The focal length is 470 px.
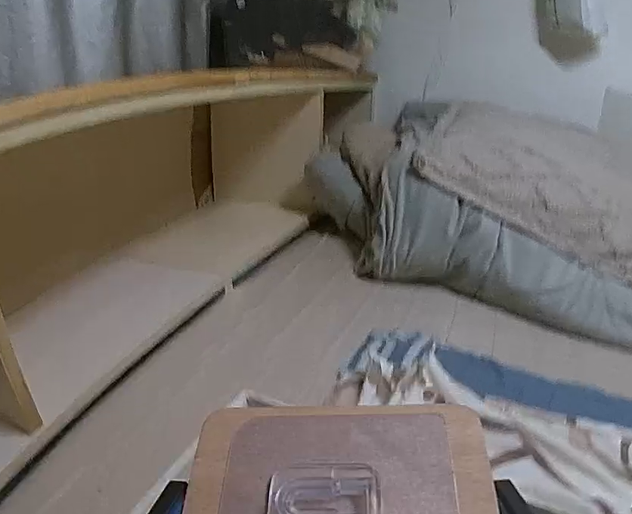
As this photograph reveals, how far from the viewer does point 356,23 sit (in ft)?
2.948

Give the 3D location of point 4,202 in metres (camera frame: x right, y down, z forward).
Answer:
(-0.418, -0.100, 0.531)

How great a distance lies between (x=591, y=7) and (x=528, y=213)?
0.559m

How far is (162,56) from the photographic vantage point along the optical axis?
849mm

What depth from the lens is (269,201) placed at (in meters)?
0.959

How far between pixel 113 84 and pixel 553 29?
36.51 inches

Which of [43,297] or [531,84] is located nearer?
[43,297]

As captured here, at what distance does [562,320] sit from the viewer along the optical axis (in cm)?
65.0

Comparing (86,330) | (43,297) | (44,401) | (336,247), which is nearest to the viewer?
(44,401)

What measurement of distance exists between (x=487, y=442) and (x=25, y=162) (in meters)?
0.672

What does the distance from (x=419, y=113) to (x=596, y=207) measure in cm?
51.7

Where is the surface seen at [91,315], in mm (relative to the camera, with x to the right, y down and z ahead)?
(-288, 62, 545)

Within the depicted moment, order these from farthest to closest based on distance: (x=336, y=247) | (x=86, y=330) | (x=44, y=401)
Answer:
(x=336, y=247), (x=86, y=330), (x=44, y=401)

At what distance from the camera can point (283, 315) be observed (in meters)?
0.611

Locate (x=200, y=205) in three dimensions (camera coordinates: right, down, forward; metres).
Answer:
(-0.244, -0.117, 0.973)

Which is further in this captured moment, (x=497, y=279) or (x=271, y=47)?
(x=271, y=47)

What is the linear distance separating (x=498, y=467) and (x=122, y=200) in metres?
0.696

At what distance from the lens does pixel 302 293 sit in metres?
0.676

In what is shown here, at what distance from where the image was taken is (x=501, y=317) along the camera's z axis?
0.678m

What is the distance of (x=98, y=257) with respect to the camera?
71.8 centimetres

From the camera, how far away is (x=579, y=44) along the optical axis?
894 mm

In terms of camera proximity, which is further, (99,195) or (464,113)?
(464,113)

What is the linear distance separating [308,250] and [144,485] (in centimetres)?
53.7
